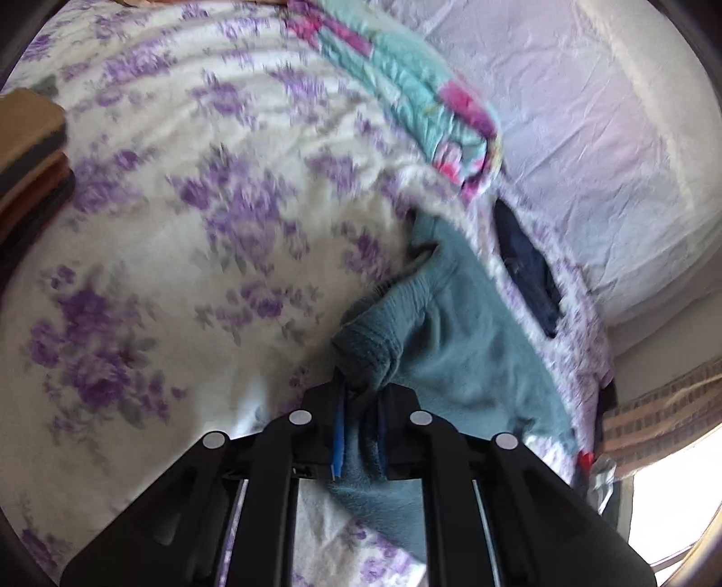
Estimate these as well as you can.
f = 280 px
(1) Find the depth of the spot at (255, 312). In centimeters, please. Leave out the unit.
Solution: 11.0
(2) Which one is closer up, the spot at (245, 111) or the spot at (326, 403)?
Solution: spot at (326, 403)
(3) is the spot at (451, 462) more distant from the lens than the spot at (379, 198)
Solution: no
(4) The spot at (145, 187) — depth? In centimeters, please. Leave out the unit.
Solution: 8.9
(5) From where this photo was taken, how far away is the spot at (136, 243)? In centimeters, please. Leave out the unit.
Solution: 8.0
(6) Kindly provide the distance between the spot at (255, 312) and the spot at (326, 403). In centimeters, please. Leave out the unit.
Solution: 4.8
